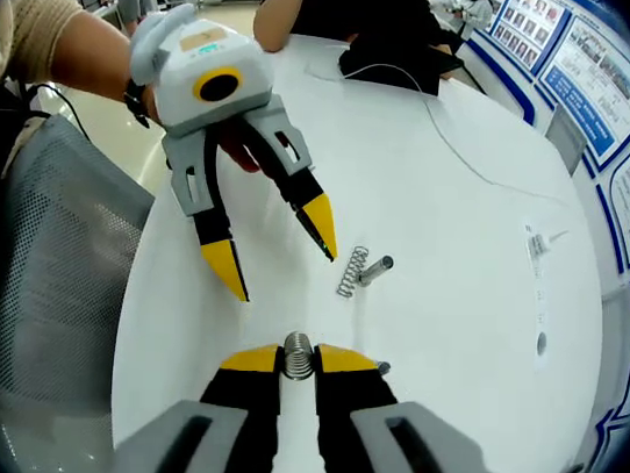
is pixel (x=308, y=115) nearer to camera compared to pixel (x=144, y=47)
Nope.
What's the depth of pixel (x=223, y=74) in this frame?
Approx. 100 mm.
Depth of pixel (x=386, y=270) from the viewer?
Approx. 193 mm.
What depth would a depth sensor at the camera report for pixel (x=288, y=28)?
Approx. 367 mm.
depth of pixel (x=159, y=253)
Approx. 219 mm.
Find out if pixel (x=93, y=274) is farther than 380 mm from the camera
Nope.
